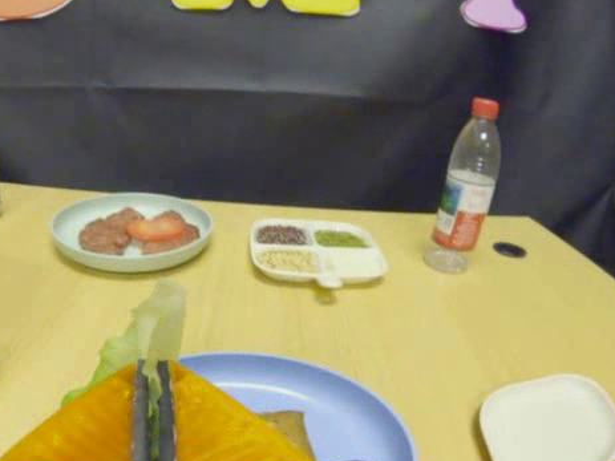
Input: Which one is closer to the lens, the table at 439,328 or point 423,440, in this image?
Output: Point 423,440.
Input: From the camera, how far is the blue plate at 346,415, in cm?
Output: 26 cm.
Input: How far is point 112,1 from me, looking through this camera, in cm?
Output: 61 cm.
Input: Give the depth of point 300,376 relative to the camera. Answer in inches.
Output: 11 in.
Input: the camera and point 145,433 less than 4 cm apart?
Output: No.
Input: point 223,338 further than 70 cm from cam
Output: No.
